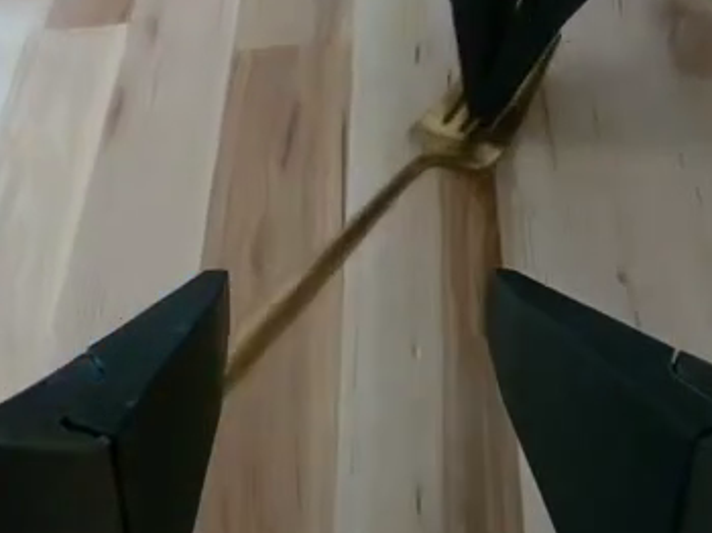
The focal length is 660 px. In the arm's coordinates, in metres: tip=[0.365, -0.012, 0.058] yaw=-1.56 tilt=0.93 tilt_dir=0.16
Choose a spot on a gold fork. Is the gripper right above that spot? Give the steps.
Gold fork: at (367, 228)
Spot straight below the gripper: (400, 406)
Offset right in the picture ≈ -0.005 m
Offset up in the picture ≈ 0.050 m
Picture right, in the arm's axes = (cos(yaw), sin(yaw)) = (cos(-1.56), sin(-1.56)) = (0.011, -1.000)
Picture up, in the arm's axes = (-sin(yaw), cos(yaw)) = (1.000, 0.011)
Move = offset right * picture right + offset up * picture up = -0.005 * (0.011, -1.000) + 0.050 * (1.000, 0.011) = (0.050, 0.006) m
New position = tip + move = (0.365, -0.012) + (0.050, 0.006) = (0.415, -0.006) m
Length of the move = sqrt(0.050^2 + 0.006^2) = 0.050 m
Lined up (within 0.02 m)? 0.050 >= 0.02, so no
